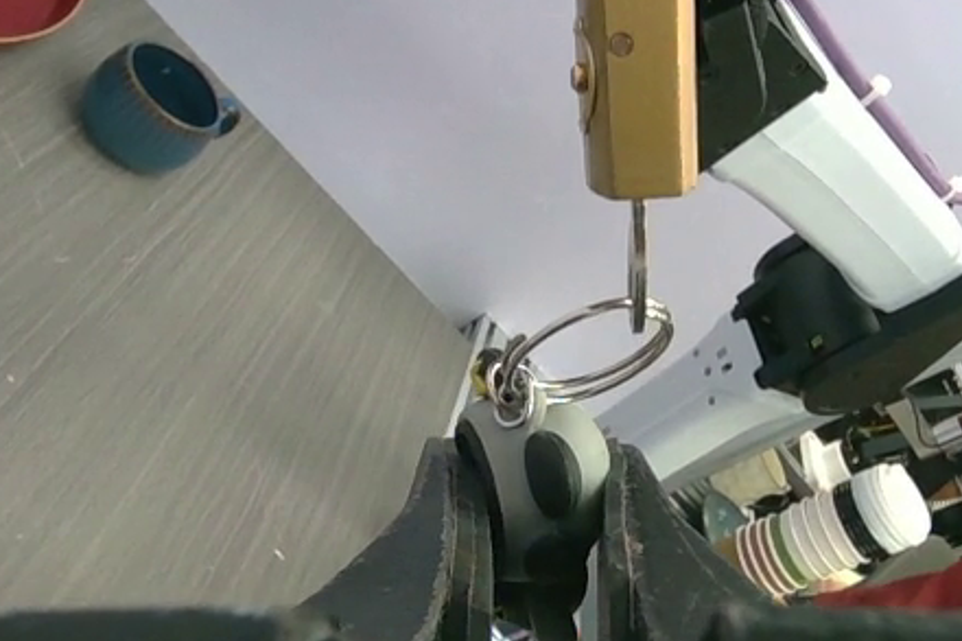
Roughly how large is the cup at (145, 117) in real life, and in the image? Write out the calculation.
Actual span ≈ 9.6 cm
Edge pixels: (108, 155), (197, 65)
Span in the image = √((197 - 108)² + (155 - 65)²) = 127 px
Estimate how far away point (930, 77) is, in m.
0.744
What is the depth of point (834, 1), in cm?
71.3
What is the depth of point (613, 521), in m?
0.104
